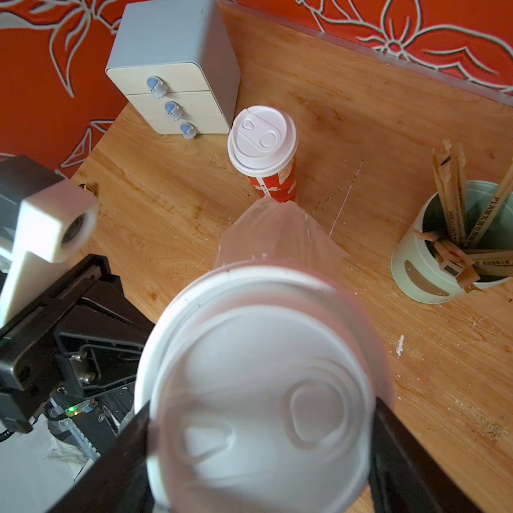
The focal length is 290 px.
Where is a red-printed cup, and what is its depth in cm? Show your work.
Position in the image: (263, 131)
Endpoints: (228, 154), (294, 154)
Size in the image = 294 - 228 = 66 px
True size: about 8.3 cm
Distance = focal length * true size / size in the image = 290 * 8.3 / 66 = 36.5 cm
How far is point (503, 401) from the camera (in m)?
0.375
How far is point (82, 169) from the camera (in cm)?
65.6
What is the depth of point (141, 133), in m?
0.646
